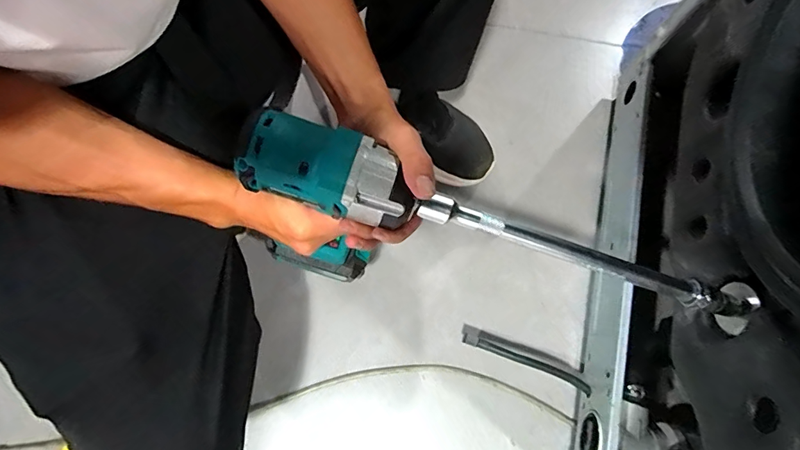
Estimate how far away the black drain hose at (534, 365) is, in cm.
54.1
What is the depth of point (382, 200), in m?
0.335
